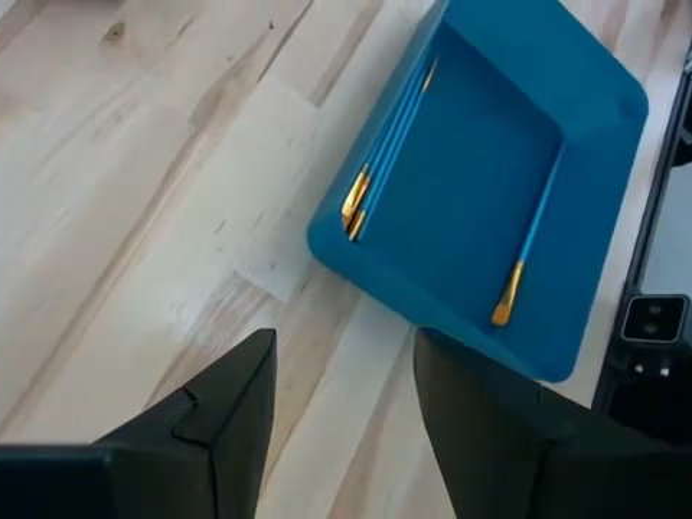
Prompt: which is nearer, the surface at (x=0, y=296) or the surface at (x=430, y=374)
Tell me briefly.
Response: The surface at (x=430, y=374), I think.

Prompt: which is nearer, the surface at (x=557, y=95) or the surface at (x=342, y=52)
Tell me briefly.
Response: The surface at (x=342, y=52), I think.

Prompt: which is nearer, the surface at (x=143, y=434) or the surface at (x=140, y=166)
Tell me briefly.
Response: The surface at (x=143, y=434), I think.

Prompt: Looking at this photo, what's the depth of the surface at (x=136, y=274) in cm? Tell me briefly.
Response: 25.3 centimeters.

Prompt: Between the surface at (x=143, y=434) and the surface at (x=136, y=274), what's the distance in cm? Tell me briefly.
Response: About 21.7 centimeters apart.

